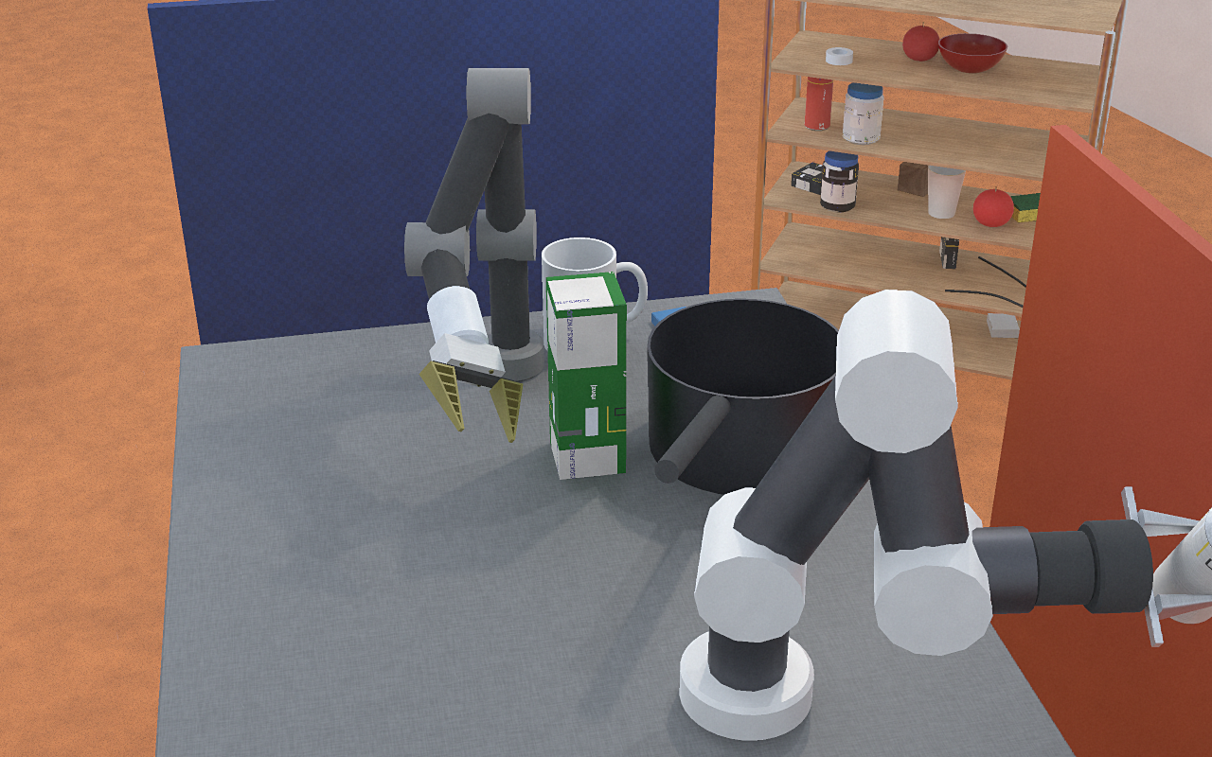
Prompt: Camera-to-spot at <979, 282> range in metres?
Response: 3.30 metres

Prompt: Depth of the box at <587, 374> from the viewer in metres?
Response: 1.50 metres

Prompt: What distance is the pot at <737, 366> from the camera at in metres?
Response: 1.68 metres

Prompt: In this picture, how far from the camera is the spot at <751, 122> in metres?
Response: 4.50 metres

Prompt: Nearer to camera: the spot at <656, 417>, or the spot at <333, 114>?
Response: the spot at <656, 417>

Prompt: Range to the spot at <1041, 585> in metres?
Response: 1.13 metres

